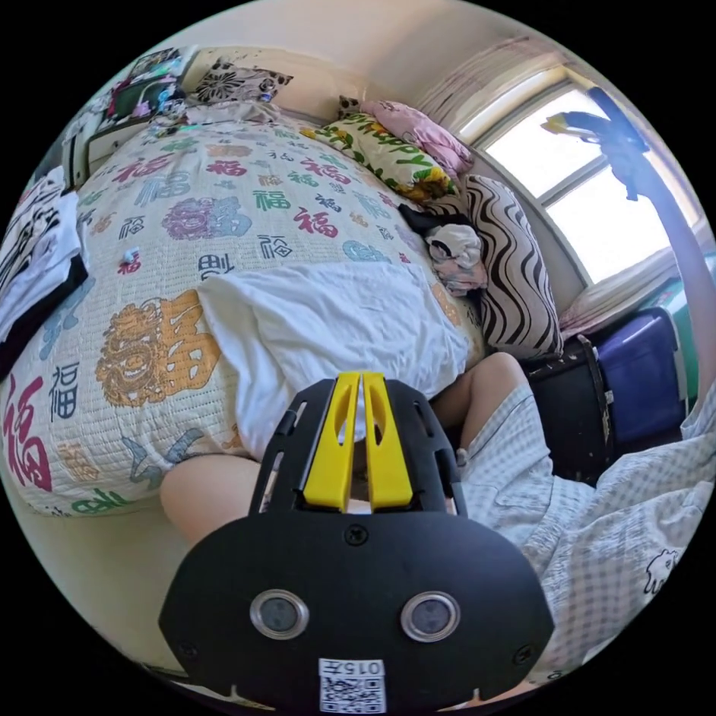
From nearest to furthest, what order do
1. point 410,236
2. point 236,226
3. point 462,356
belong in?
point 236,226, point 462,356, point 410,236

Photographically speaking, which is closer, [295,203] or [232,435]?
[232,435]

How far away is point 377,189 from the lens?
0.78m

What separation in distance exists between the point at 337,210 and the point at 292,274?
1.065 ft

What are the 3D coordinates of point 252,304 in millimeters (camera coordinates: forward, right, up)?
(293, -157, 81)

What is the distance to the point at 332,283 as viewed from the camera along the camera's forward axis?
397 millimetres

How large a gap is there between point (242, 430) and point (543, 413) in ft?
2.52

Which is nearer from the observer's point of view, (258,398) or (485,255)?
(258,398)

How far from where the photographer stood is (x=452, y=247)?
2.160ft

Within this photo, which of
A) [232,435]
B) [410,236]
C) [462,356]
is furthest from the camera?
[410,236]

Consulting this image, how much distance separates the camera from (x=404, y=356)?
0.42 meters

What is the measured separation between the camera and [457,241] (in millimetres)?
648

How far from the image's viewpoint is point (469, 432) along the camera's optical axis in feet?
1.46

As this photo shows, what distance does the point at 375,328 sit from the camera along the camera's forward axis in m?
0.41

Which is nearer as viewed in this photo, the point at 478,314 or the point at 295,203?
the point at 295,203

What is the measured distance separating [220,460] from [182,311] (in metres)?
0.21

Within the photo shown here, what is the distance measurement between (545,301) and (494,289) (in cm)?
20.1

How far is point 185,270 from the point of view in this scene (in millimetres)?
258

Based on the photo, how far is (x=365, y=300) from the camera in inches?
16.86

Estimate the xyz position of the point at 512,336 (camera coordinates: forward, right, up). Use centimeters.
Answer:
(57.5, 49.2, 7.4)

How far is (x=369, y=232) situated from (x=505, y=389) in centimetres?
55.8

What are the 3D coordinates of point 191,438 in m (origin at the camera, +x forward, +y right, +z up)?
(0.198, -0.200, -0.094)

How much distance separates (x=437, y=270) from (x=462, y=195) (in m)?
0.72
